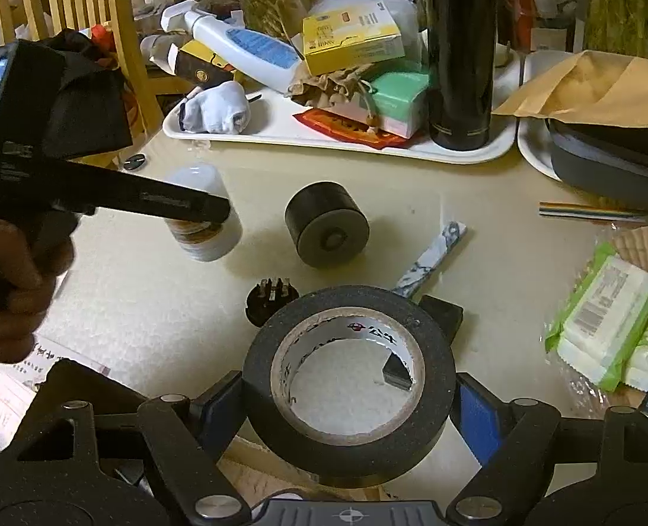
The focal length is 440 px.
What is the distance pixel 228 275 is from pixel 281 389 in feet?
0.82

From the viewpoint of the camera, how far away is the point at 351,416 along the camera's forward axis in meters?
0.27

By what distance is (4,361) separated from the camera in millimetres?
195

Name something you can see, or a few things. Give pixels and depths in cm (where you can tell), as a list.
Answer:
- black cylinder (327, 224): 32.0 cm
- black tape roll (350, 301): 14.9 cm
- jar (204, 230)
- marbled strip (433, 260): 33.1 cm

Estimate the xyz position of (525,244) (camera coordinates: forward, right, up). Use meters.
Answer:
(0.335, 0.163, 0.015)

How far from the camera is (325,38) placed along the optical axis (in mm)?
411

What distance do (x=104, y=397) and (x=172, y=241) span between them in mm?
204

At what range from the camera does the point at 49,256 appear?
0.21 metres

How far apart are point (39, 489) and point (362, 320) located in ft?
0.37

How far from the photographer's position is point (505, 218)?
1.169 ft

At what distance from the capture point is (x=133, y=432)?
82 millimetres

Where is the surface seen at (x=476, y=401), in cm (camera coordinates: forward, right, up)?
(11.0, 4.0, -3.7)

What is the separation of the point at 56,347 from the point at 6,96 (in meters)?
0.27

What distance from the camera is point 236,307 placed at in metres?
0.35

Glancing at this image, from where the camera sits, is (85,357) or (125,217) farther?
(125,217)

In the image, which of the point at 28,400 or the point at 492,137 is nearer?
the point at 28,400

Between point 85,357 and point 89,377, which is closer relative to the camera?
point 89,377

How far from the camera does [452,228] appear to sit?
0.35m
